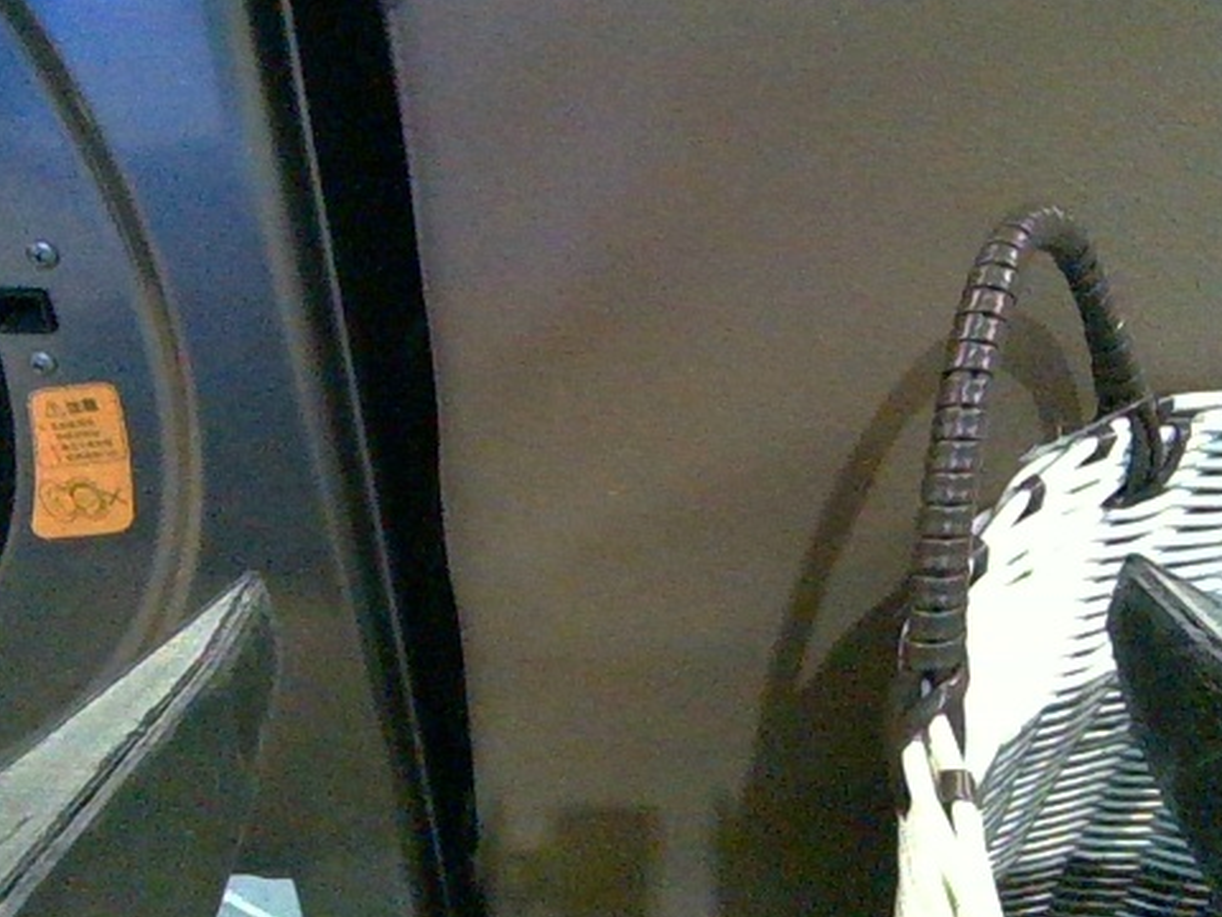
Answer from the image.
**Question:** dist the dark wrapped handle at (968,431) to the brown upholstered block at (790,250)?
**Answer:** 0.115 meters.

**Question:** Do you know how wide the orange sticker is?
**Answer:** 0.033 meters.

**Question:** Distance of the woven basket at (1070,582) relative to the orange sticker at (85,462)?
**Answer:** 0.306 meters.

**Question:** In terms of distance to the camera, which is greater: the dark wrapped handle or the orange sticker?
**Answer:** The orange sticker.

